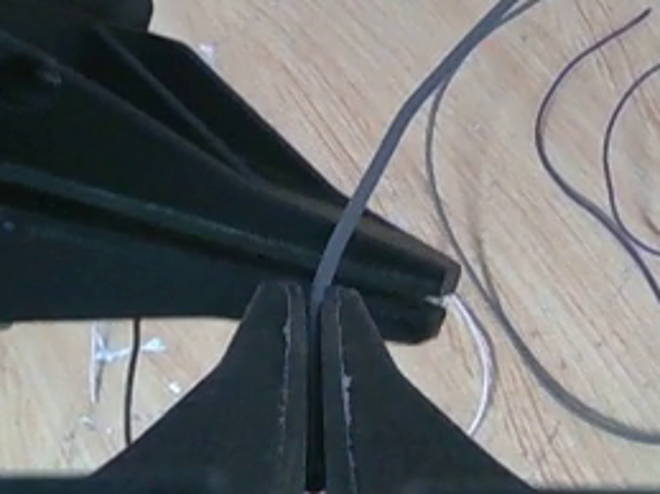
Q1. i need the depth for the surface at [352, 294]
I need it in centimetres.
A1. 13.9 centimetres or so.

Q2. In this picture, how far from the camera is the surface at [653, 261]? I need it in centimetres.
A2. About 41.1 centimetres.

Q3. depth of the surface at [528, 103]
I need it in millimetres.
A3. It's 443 millimetres away.

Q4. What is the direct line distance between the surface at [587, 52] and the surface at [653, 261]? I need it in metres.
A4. My estimate is 0.097 metres.

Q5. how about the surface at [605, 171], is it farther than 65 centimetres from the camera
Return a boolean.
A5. False

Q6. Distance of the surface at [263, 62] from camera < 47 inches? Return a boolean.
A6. True

